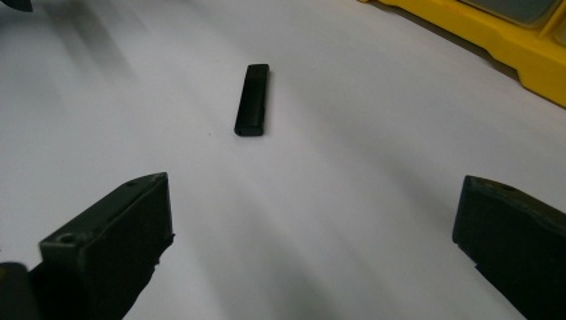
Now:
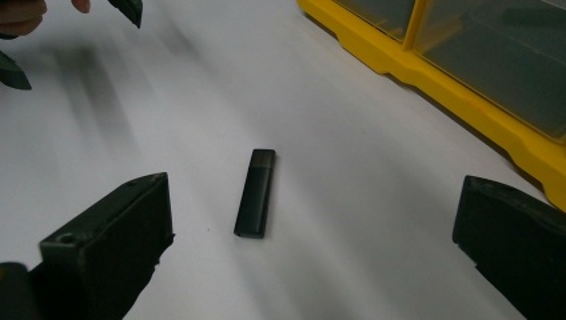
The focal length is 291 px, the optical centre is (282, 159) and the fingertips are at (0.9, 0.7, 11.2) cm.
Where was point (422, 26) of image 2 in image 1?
out of view
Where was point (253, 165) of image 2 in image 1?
[249, 77]
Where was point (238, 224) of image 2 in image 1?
[238, 123]
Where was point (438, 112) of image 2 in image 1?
[420, 28]
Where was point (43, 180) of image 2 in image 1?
[44, 110]
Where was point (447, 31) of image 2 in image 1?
out of view
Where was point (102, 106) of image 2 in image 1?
[97, 46]
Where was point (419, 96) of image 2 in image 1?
[402, 17]
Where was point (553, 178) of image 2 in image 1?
[527, 59]
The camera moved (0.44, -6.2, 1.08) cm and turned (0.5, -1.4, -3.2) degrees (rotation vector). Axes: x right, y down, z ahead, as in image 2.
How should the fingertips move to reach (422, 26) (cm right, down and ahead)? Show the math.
Match in image 1: out of view, so can't triangulate
Depth by eye ≈ 20.3 cm
Right of the camera ≈ 9.9 cm
Down from the camera ≈ -9.4 cm
From the fingertips = (right, down, depth) − fingertips = (9.9, -9.4, 20.3) − (0.9, 0.7, 11.2) = (9.0, -10.1, 9.1) cm
Between the fingers? no
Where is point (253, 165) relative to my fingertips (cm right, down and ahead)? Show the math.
Match in image 1: (249, 77)
Lens distortion: small
Without the rotation = (249, 77) rotated by (-0.5, 1.4, 3.2) degrees = (261, 78)
Disparity in y = 78 − 165 = -87 px
Pixels from centre = 78 − 159 = -81 px
Depth = (focal length × move down − pixels from centre × move ahead) / disparity = (291 × (-6.2) − (-81) × 1.08) / (-87) = (-1804.2 − (-87.48)) / (-87) = -1716.72 / (-87) = 19.7 cm
Right of the camera = (x − centre x) × depth / focal length = (253 − 282) × 19.7 / 291 = -2.0 cm
Down from the camera = (y − centre y) × depth / focal length = (165 − 159) × 19.7 / 291 = 0.4 cm
From the fingertips = (right, down, depth) − fingertips = (-2.0, 0.4, 19.7) − (0.9, 0.7, 11.2) = (-2.9, -0.3, 8.5) cm
Between the fingers? no
